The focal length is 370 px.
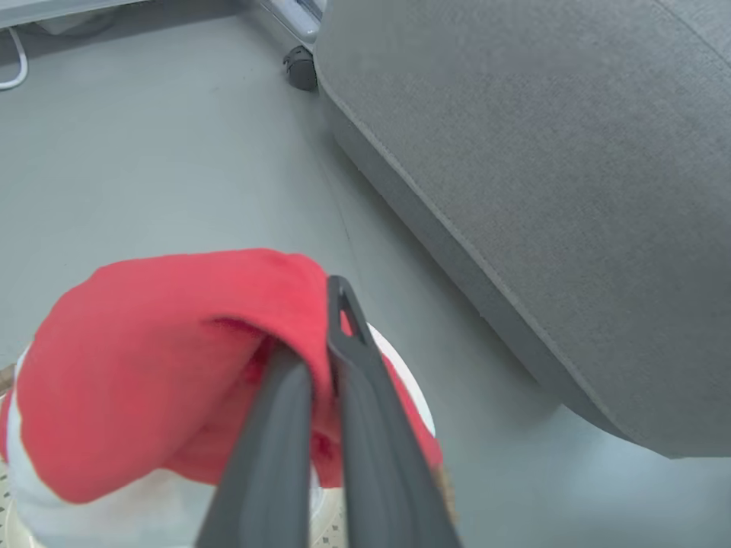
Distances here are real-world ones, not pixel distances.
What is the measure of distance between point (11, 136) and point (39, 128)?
3.0 cm

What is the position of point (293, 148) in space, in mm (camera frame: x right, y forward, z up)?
(-100, 507, 175)

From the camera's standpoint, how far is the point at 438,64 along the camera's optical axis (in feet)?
0.981

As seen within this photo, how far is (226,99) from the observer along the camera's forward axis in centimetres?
50.2

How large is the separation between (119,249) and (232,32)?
0.412m

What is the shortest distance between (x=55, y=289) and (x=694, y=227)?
1.686 ft

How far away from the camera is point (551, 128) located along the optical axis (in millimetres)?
265

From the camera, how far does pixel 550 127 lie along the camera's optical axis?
265 millimetres

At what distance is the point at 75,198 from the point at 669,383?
57.2 cm

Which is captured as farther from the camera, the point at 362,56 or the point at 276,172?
the point at 276,172

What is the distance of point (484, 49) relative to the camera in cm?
27.0

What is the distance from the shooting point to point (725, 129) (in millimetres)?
214

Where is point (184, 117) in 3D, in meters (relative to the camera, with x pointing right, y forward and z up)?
(-0.239, 0.465, 0.208)

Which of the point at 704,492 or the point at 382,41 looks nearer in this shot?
the point at 382,41

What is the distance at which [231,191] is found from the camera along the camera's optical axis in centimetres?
44.6

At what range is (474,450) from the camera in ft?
1.346

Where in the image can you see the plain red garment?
(151,365)

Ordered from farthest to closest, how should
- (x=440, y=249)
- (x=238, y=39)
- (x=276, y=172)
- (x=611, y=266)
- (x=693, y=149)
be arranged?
(x=238, y=39)
(x=276, y=172)
(x=440, y=249)
(x=611, y=266)
(x=693, y=149)
